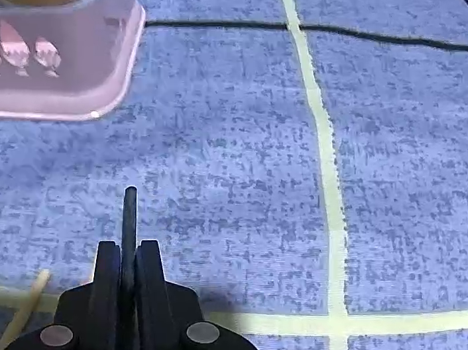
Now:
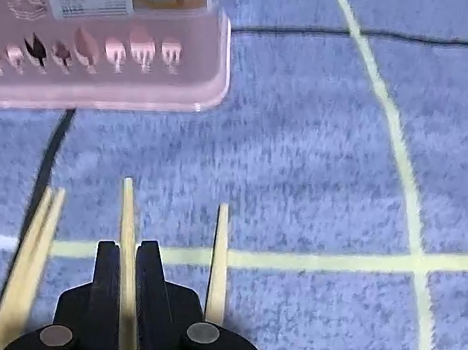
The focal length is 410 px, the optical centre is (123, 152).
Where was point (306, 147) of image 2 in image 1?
[204, 172]
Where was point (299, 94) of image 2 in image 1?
[209, 103]
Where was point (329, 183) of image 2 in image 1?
[227, 220]
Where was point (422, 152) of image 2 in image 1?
[359, 180]
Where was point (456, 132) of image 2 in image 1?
[408, 154]
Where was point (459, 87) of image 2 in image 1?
[417, 96]
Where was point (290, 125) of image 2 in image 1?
[187, 143]
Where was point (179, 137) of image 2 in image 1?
[55, 154]
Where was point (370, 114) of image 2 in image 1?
[295, 131]
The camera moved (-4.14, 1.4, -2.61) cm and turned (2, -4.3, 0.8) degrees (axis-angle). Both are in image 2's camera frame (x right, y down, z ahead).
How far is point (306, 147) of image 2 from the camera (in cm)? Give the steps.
In image 1: (204, 172)
Lens distortion: too large to triangulate
Depth by eye ≈ 17.5 cm
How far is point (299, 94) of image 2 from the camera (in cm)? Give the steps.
In image 1: (209, 103)
Lens distortion: too large to triangulate
Depth by eye ≈ 19.6 cm
